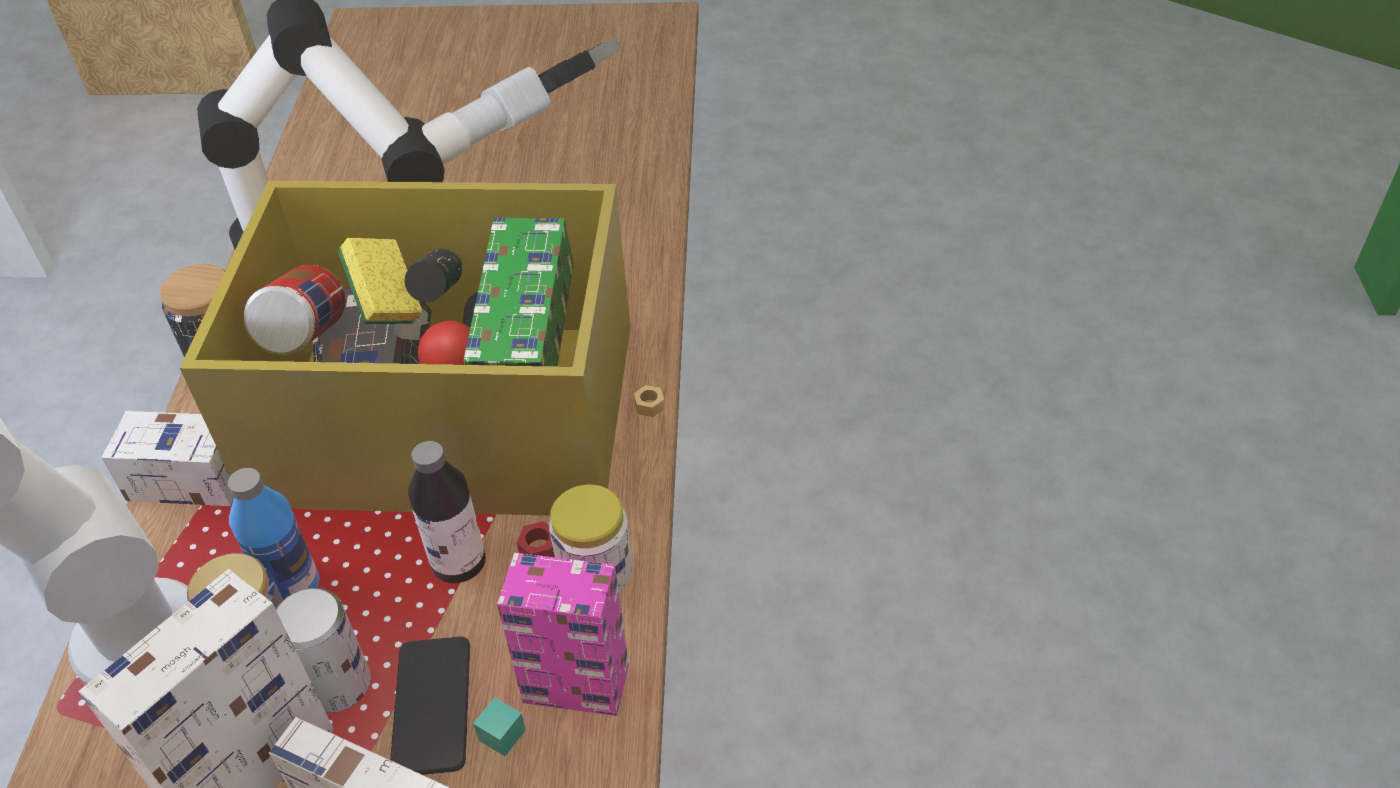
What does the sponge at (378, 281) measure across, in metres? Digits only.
0.06
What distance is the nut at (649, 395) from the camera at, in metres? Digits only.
1.52
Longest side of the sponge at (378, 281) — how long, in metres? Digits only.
0.10
